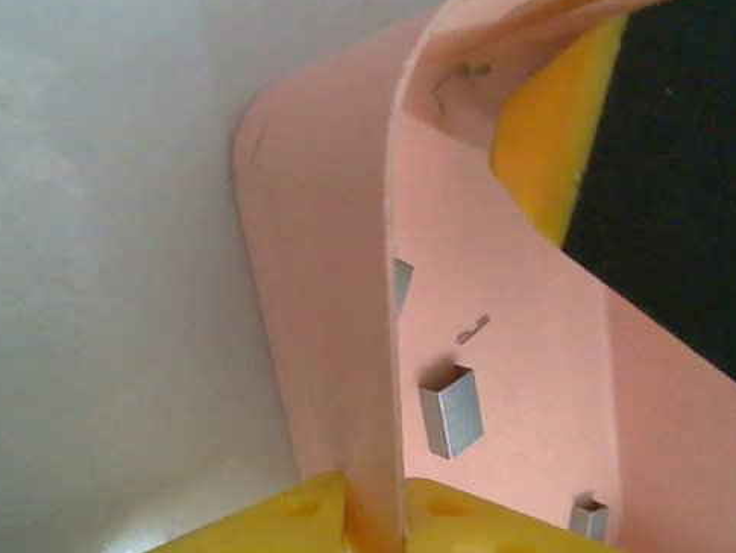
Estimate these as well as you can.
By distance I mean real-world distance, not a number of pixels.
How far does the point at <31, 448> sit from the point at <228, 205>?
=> Roughly 1.8 inches in a straight line.
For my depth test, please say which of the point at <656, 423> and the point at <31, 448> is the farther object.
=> That would be the point at <656, 423>.
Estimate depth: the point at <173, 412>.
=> The point at <173, 412> sits about 3.6 inches away.
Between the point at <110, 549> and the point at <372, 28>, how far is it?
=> Looks like 3.9 inches.
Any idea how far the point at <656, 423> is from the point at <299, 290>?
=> The distance is about 5.6 inches.
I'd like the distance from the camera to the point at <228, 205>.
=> Somewhere near 3.8 inches.
